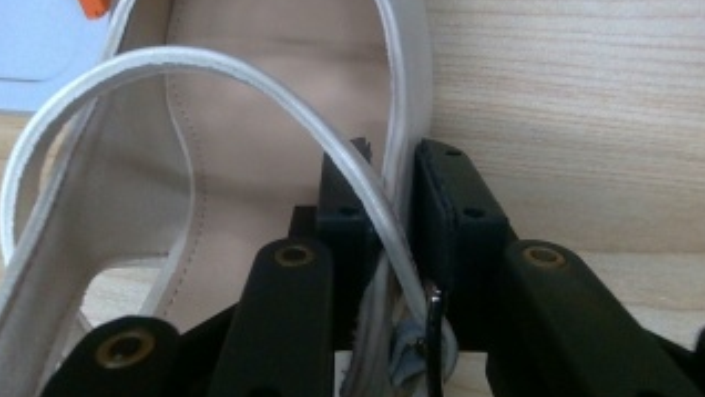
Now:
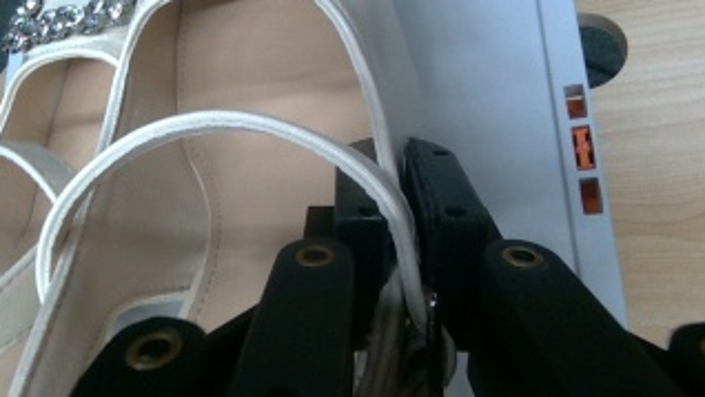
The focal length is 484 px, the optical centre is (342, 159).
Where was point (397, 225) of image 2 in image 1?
moved
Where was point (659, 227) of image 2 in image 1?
out of view
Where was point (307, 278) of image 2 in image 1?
on the gripper
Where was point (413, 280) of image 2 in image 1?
moved
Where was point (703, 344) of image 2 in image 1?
on the gripper
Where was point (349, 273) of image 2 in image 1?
on the gripper
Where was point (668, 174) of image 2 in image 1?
out of view
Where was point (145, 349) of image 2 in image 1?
on the gripper
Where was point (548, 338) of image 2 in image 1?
on the gripper
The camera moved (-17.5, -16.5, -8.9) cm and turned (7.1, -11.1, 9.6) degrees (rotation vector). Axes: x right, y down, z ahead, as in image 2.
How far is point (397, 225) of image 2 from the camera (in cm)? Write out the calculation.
In image 1: it moved, so can't triangulate
Depth: about 8.1 cm
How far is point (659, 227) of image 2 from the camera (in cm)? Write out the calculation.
In image 1: out of view, so can't triangulate
Depth: about 26.4 cm
